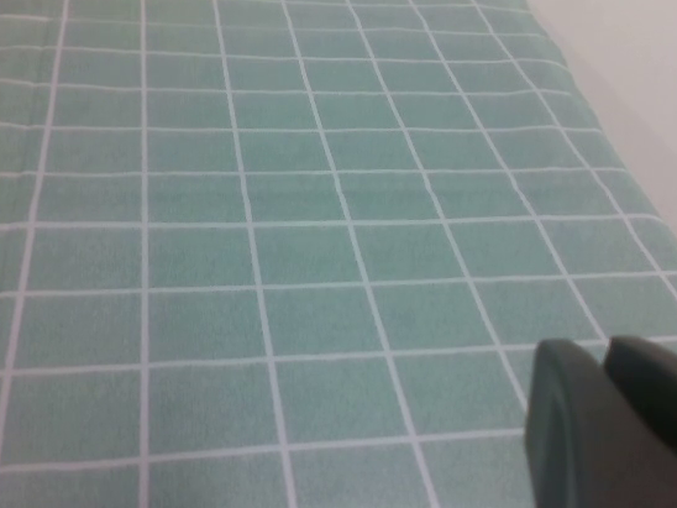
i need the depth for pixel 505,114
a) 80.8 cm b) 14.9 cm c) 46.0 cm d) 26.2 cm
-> c
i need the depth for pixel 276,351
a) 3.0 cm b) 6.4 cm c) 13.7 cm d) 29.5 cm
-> d
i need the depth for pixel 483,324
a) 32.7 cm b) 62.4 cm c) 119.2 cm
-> a
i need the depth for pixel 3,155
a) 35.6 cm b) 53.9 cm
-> a
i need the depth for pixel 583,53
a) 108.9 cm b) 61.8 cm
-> b
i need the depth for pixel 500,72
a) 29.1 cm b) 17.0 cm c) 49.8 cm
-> c
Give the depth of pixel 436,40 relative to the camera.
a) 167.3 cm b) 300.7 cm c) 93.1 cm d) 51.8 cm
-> d
